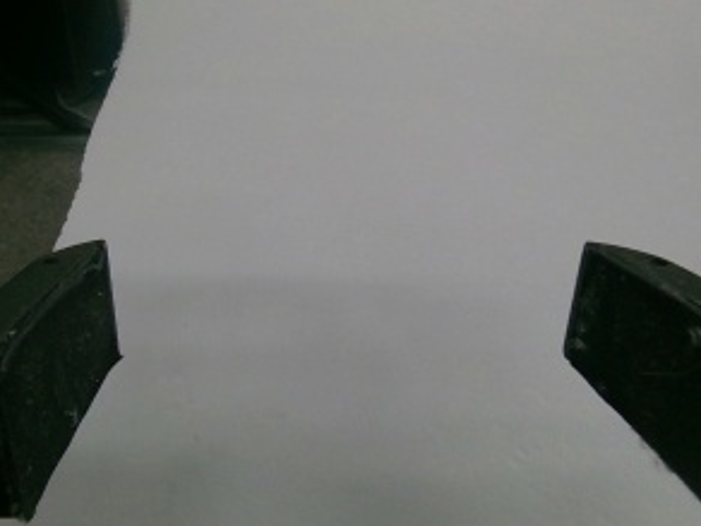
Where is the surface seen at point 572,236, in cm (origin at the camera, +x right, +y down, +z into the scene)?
(8.2, -1.0, 20.5)

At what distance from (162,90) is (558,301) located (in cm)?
18.8

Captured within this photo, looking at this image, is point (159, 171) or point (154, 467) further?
point (159, 171)

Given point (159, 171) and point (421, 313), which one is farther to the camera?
point (159, 171)

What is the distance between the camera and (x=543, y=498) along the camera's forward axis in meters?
0.139

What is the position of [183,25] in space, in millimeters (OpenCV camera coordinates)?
(-91, -130, 275)

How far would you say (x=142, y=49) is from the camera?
0.254m

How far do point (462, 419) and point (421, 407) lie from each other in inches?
0.45

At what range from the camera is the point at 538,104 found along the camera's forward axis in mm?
265

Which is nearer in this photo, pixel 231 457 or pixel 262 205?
pixel 231 457

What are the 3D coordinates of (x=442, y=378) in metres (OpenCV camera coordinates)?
(0.027, 0.034, 0.158)

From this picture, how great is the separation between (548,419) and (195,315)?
0.353 ft

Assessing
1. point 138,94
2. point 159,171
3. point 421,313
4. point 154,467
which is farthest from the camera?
point 138,94

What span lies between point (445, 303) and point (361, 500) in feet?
0.229

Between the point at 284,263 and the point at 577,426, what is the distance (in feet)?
0.329

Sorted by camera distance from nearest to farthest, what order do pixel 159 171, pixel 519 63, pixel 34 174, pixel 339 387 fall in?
pixel 339 387 < pixel 159 171 < pixel 519 63 < pixel 34 174

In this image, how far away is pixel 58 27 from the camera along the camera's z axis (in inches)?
32.64

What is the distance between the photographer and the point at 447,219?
7.99 inches

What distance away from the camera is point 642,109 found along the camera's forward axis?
0.892 feet

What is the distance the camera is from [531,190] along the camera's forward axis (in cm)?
22.0

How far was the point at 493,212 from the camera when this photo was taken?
0.209m

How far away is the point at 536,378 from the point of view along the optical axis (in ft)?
0.533

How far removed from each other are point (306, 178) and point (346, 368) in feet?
0.278
